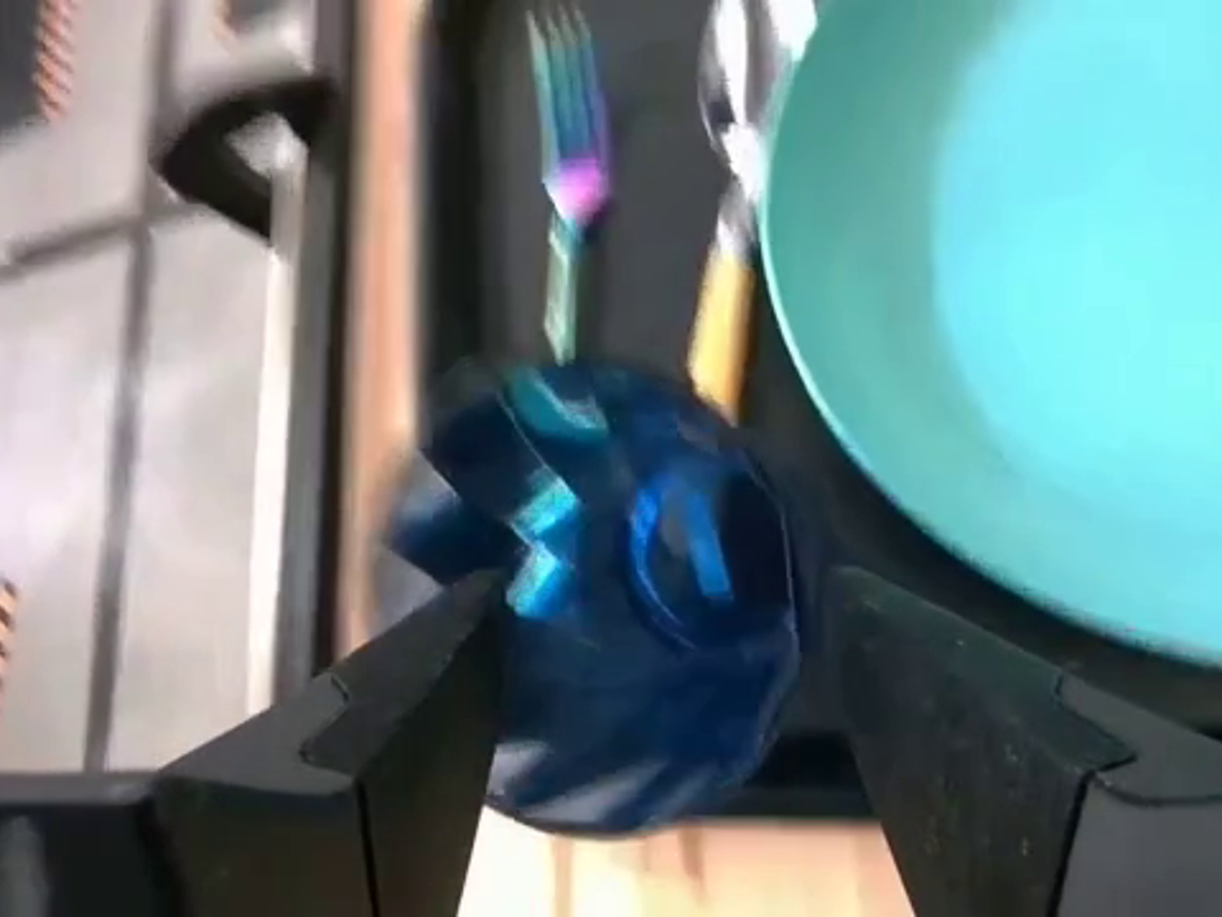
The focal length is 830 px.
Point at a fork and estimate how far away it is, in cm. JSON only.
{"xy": [576, 166], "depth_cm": 29.7}
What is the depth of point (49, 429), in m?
1.867
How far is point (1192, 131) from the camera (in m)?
0.216
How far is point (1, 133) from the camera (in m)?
2.158
